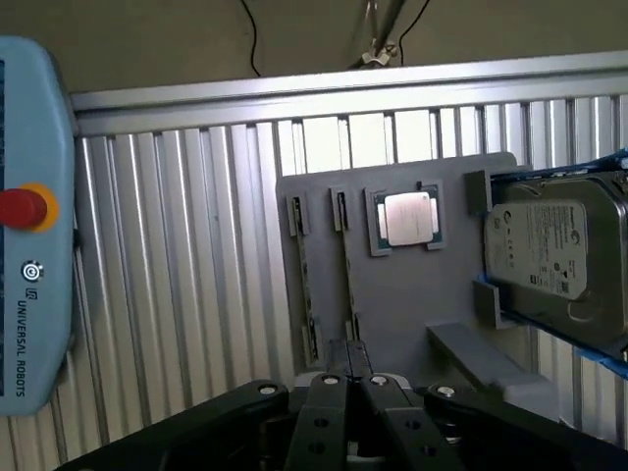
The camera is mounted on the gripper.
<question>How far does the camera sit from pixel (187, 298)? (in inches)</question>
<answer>13.3</answer>
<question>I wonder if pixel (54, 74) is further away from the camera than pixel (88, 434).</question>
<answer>no</answer>
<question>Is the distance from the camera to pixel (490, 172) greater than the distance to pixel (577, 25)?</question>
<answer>no</answer>
